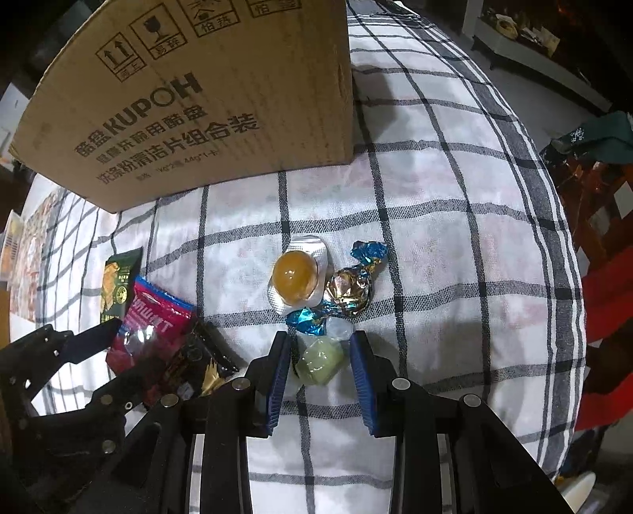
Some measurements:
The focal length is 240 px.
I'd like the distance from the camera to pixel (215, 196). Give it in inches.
Somewhere near 6.2 in.
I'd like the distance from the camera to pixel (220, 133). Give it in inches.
Somewhere near 4.2 in.
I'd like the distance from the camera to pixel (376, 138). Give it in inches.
Somewhere near 5.9 in.
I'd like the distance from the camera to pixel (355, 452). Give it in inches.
Somewhere near 4.4 in.
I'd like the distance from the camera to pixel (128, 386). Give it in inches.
Somewhere near 3.5 in.
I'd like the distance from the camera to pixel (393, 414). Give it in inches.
Somewhere near 2.7 in.
